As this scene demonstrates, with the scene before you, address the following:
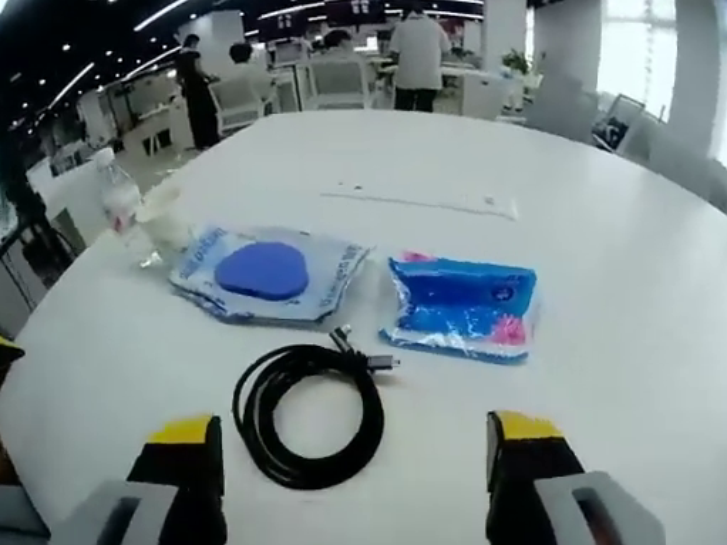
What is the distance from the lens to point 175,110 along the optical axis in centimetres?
305.0

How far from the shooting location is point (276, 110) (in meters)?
2.590

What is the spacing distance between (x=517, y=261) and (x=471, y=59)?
12.450 feet

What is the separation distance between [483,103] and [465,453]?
2966 millimetres

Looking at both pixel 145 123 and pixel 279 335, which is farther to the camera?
pixel 145 123

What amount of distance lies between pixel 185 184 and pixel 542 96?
2.337 meters

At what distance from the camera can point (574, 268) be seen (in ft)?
0.993

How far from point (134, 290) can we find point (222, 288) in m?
0.153

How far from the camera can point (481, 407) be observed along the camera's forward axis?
0.640 feet

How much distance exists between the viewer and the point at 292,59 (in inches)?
108.95

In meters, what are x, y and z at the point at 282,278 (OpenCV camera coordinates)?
(-0.081, 0.005, 0.295)

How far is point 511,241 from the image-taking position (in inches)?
13.50

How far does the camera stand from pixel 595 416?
0.560 ft

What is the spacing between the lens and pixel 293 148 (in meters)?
0.631

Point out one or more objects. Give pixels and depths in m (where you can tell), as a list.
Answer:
- blue pack [460,305]: 0.254 m
- coiled black cable [310,413]
- white table [632,282]
- clear pouch [265,271]

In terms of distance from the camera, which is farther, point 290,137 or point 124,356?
point 290,137

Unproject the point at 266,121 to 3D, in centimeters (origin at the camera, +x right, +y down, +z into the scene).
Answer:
(-32.7, -52.8, 91.1)

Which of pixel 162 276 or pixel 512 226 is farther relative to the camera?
pixel 512 226
